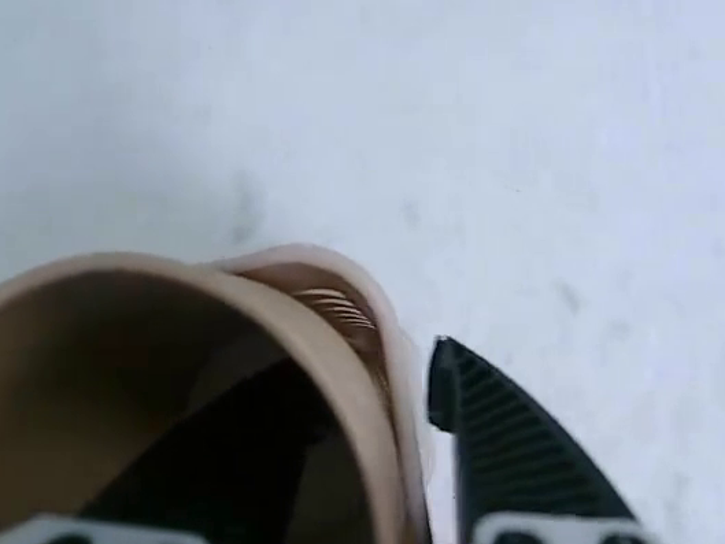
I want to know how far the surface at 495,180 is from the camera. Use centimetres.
22.2 centimetres
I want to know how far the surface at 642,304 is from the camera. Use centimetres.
22.1 centimetres
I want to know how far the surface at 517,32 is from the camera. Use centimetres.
21.4 centimetres
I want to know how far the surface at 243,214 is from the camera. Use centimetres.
23.8 centimetres
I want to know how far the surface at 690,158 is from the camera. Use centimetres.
21.2 centimetres
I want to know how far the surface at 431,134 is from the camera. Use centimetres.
22.3 centimetres
